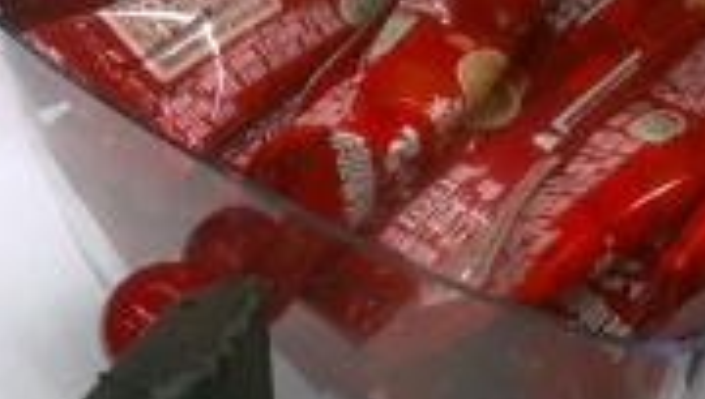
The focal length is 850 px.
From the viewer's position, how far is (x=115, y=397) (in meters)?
0.072

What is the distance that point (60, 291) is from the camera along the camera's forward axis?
0.187 m

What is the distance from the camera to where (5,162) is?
219mm

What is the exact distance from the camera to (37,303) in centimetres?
18.5

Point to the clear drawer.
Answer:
[25,21]

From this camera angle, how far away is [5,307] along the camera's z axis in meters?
0.184

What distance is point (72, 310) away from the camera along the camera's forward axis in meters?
0.183

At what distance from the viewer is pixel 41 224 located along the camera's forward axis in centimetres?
20.3

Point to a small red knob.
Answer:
(139, 307)
